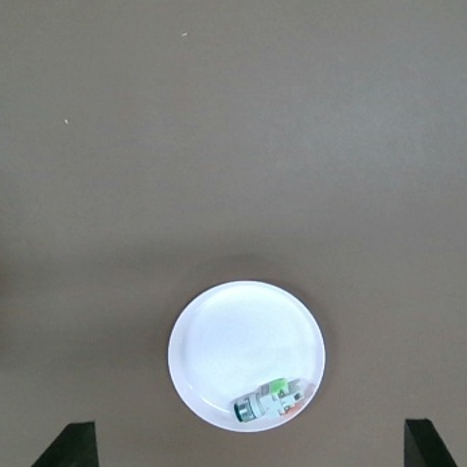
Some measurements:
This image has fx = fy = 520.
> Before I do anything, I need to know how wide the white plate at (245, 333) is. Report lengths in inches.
7.2 inches.
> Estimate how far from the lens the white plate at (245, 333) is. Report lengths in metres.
0.614 metres.
